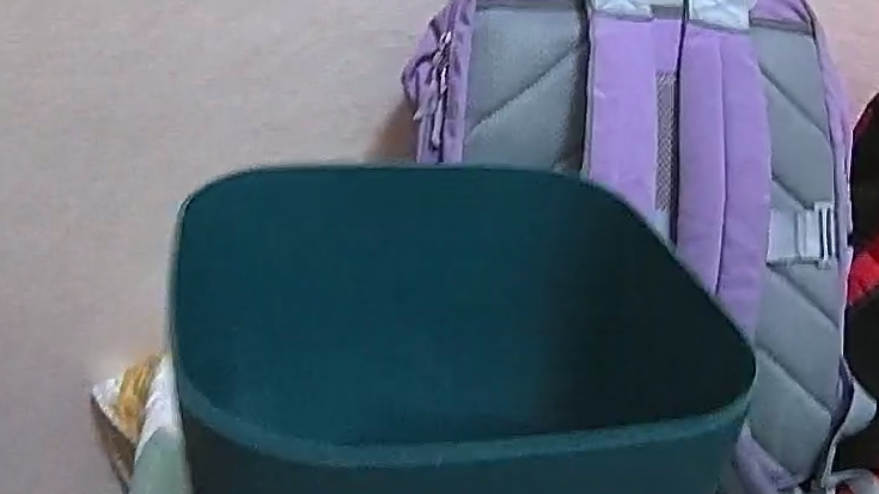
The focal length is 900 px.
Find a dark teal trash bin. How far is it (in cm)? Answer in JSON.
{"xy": [456, 389], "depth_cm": 52.0}
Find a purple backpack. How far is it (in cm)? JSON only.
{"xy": [655, 71], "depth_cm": 59.2}
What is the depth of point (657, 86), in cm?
59.9
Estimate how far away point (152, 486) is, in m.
0.630
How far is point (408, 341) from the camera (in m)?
0.502
